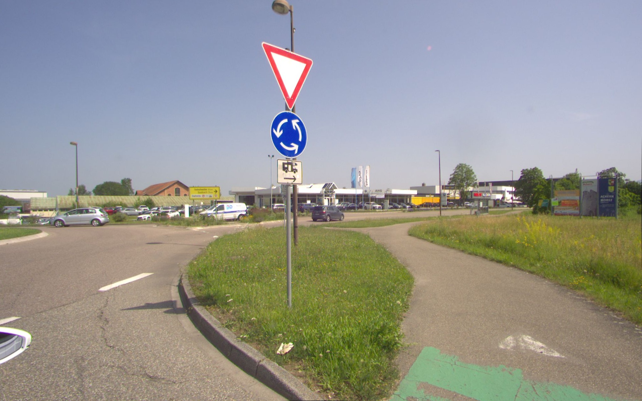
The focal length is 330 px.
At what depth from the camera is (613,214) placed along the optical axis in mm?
31834

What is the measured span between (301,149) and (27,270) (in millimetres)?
7274

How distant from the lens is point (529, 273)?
7469mm

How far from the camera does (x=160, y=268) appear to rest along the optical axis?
26.7 feet

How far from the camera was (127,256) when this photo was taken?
31.6 ft

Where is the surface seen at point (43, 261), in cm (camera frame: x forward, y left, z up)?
(857, 725, -137)

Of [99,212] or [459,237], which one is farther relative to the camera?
[99,212]

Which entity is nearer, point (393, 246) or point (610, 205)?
point (393, 246)

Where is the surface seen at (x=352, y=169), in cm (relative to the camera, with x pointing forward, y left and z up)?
(6069, -581, 655)

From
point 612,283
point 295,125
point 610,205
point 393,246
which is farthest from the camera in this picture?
point 610,205

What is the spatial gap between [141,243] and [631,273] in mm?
14401

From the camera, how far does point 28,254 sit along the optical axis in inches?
376

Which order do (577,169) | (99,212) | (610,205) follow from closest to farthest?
1. (99,212)
2. (610,205)
3. (577,169)

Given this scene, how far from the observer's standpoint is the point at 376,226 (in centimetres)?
2453

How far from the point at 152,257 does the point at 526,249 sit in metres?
10.5

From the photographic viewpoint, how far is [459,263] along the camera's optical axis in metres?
8.83

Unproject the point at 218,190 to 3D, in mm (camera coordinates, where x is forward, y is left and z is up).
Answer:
(26352, 8248, 1238)

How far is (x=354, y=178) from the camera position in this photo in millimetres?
61396

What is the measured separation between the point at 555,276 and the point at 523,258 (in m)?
1.99

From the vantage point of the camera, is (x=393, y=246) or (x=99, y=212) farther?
(x=99, y=212)

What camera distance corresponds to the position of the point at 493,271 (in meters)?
7.72

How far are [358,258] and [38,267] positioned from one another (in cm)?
783

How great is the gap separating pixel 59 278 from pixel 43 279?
10.3 inches
